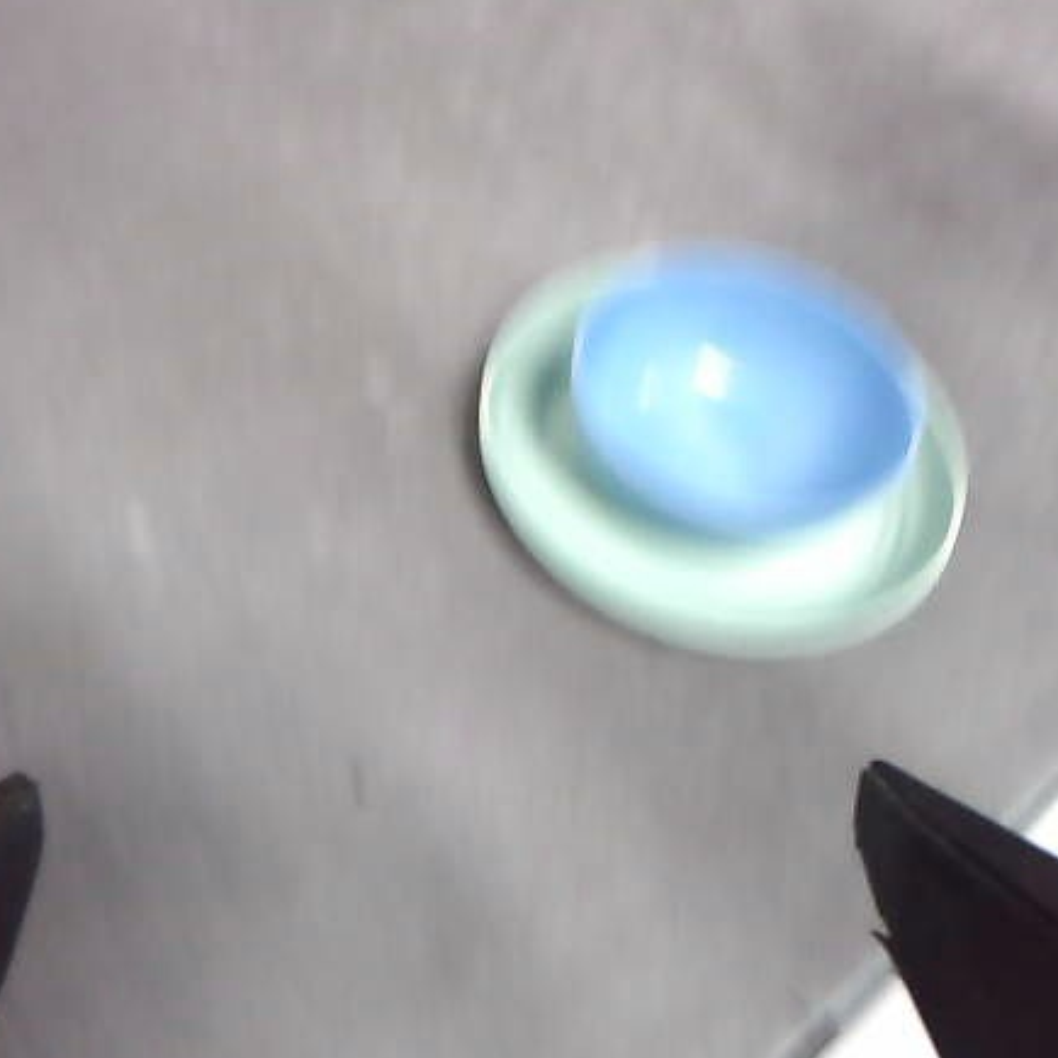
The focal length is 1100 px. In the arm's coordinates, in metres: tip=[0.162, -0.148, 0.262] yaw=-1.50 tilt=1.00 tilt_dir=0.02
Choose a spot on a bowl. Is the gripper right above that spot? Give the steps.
Bowl: pixel (745, 397)
Going straight down, the gripper lands: below the picture
Error right in the picture ≈ 0.141 m
Error up in the picture ≈ 0.282 m
Picture right, in the arm's axes = (cos(yaw), sin(yaw)) = (cos(-1.50), sin(-1.50)) = (0.071, -0.997)
Picture up, in the arm's axes = (-sin(yaw), cos(yaw)) = (0.997, 0.071)
Move = error right · picture right + error up · picture up = 0.141 · (0.071, -0.997) + 0.282 · (0.997, 0.071) = (0.291, -0.121) m
Goal = tip + move = (0.162, -0.148) + (0.291, -0.121) = (0.453, -0.269) m
Length of the move = √(0.291² + (-0.121)²) = 0.315 m
Lined up (within 0.02 m)? 0.315 ≥ 0.02, so no
